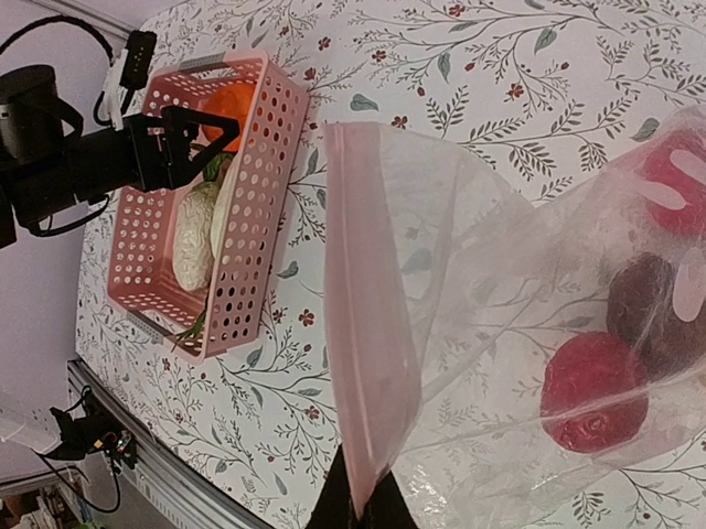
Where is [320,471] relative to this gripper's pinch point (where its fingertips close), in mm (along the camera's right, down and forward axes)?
(-37, 162, 253)

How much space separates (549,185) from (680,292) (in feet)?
0.425

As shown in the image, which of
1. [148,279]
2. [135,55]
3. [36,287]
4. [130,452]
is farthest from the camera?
[36,287]

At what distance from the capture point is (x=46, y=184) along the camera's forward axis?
22.1cm

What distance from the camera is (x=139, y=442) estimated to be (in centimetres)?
50.7

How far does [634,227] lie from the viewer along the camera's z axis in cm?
22.1

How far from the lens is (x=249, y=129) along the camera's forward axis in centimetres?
29.3

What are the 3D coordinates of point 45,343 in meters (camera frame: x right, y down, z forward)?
(-0.662, 0.172, 0.605)

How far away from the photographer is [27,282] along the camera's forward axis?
0.553 m

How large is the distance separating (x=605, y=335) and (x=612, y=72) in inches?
8.38

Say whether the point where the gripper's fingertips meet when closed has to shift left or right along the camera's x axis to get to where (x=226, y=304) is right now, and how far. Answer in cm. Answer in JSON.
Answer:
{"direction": "left", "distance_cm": 11.7}

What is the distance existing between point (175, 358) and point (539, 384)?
1.411 ft

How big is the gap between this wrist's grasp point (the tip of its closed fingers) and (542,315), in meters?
0.215

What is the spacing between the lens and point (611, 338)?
0.223 m

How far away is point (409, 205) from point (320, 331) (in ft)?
0.476

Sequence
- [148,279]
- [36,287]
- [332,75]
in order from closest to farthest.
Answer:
[332,75], [148,279], [36,287]

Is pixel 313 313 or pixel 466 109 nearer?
pixel 466 109

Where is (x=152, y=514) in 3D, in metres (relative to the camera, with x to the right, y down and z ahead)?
(-0.361, 0.450, 0.501)

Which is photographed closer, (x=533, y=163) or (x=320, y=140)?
(x=533, y=163)

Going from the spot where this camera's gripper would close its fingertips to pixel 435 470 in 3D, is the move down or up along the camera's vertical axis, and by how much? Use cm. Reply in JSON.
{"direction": "down", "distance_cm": 12.1}

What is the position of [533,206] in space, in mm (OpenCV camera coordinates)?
(138, -43, 267)

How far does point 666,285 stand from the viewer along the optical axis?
0.201 metres

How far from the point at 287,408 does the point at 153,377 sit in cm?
25.1

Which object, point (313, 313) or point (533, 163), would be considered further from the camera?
point (313, 313)

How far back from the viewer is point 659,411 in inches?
7.99

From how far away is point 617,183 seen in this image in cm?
23.2

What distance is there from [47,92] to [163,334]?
24.8cm
